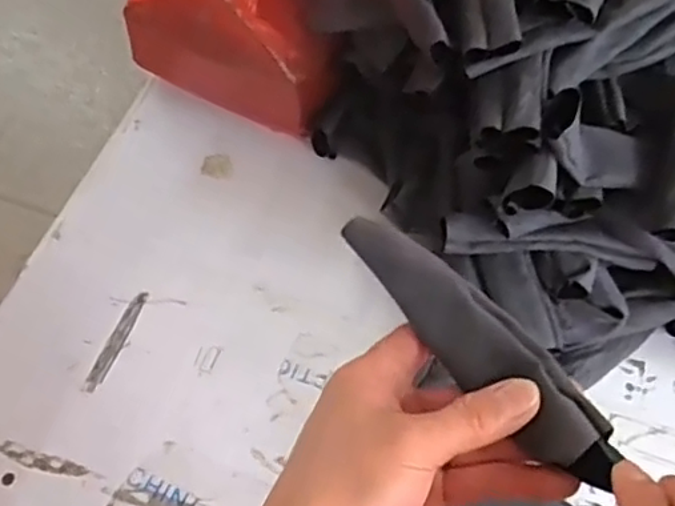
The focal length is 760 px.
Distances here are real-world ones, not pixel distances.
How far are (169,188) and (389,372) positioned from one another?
0.337 metres

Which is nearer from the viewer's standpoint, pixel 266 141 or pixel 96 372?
pixel 96 372

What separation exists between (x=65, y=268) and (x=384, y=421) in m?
0.352

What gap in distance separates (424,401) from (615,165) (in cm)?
23.8

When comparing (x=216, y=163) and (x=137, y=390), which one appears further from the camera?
(x=216, y=163)

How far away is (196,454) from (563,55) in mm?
353

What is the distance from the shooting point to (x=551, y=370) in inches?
12.38

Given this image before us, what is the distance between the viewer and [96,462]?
499 millimetres

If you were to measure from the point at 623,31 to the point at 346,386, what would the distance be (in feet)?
1.003

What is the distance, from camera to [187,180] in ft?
2.008

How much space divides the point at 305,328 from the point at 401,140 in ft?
0.549

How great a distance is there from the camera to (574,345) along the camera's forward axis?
0.532m

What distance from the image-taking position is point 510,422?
303mm

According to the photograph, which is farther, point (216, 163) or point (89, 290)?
point (216, 163)

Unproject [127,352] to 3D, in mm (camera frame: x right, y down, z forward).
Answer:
(-148, 70, 540)

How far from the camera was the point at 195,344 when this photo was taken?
54.2 cm

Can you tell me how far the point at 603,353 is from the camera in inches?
20.94

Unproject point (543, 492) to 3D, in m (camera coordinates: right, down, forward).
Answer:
(0.086, 0.099, 0.309)

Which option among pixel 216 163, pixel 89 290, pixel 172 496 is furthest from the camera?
pixel 216 163

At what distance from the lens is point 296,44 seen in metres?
0.562

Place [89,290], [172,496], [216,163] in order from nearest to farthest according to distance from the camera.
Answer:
[172,496] < [89,290] < [216,163]

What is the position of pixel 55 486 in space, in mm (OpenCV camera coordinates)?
(-182, 151, 493)

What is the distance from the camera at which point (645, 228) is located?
0.484 m
